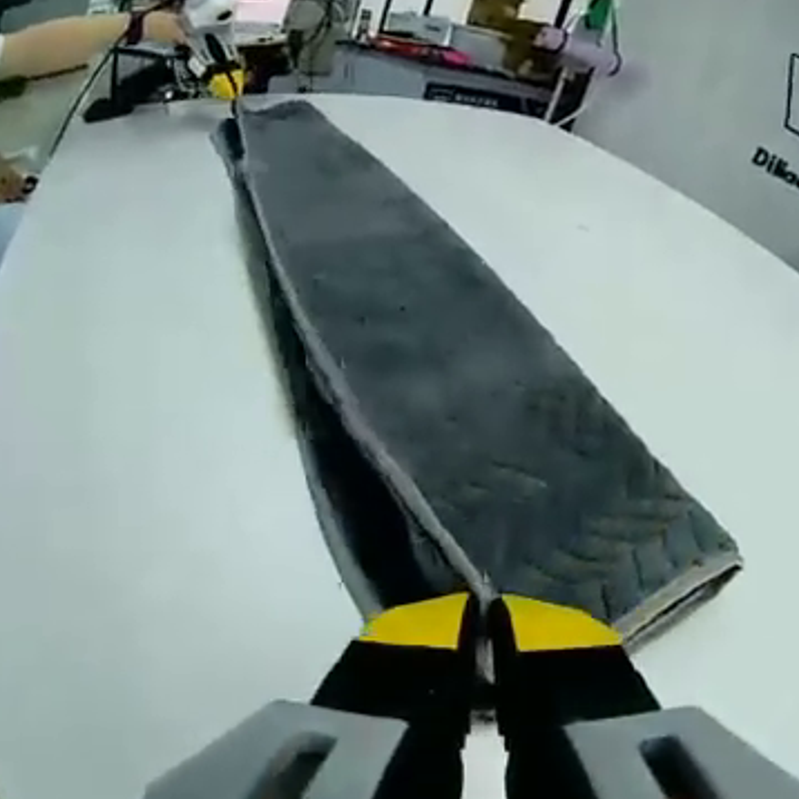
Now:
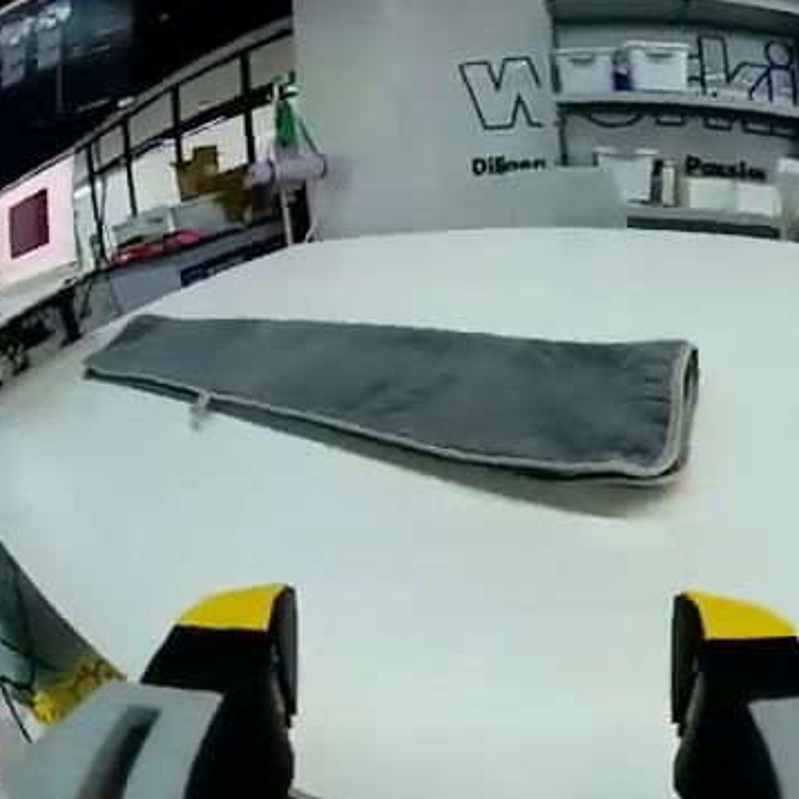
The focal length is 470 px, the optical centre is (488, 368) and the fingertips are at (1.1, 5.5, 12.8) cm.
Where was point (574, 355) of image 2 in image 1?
[600, 440]
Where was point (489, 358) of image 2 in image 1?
[511, 366]
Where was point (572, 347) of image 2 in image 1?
[614, 429]
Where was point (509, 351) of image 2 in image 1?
[540, 377]
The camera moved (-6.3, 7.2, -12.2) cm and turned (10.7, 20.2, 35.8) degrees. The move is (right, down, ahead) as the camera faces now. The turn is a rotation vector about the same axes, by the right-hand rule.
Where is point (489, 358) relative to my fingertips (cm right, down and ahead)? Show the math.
In image 1: (511, 366)
Lens distortion: small
Corrected for the turn = (511, 366) rotated by (-10.7, -20.2, -35.8) degrees = (373, 490)
Shift in y = 490 − 358 = 132 px
Pixels from centre = 490 − 368 = 122 px
Depth = (focal length × move down − pixels from centre × move ahead) / shift = (470 × 7.2 − 122 × (-12.2)) / 132 = (3384 − (-1488.4)) / 132 = 4872.4 / 132 = 36.9 cm
Right of the camera = (x − centre x) × depth / focal length = (489 − 488) × 36.9 / 470 = 0.1 cm
Down from the camera = (y − centre y) × depth / focal length = (358 − 368) × 36.9 / 470 = -0.8 cm
Offset = (right, down, depth) − fingertips = (0.1, -0.8, 36.9) − (1.1, 5.5, 12.8) = (-1.0, -6.3, 24.1) cm
Is that point where the fingertips would close? no
